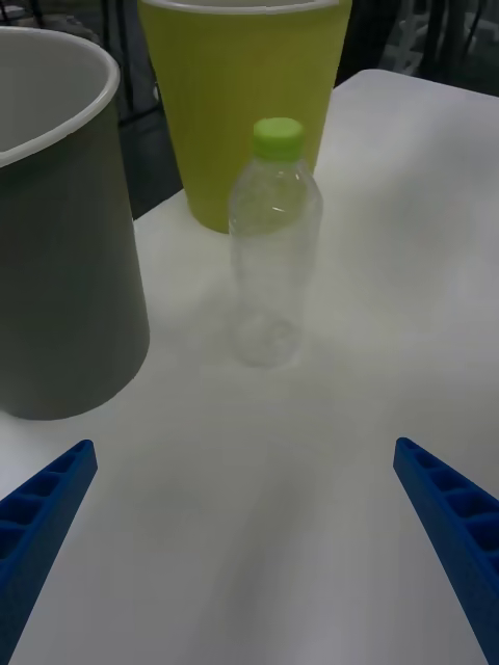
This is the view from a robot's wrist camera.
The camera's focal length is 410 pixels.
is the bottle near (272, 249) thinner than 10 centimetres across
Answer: yes
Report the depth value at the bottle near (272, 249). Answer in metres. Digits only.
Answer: 0.269
